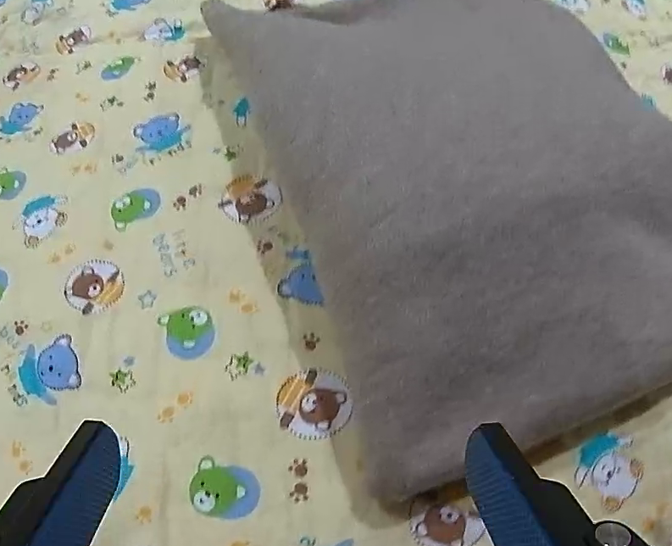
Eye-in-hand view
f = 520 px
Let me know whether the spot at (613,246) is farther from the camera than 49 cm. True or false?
false
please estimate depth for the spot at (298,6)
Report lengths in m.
0.359 m
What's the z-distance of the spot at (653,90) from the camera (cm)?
36.4 cm
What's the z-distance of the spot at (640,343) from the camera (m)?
0.191 m
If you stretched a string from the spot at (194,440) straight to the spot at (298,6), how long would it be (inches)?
12.4 in
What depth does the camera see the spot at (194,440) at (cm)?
20.1 cm
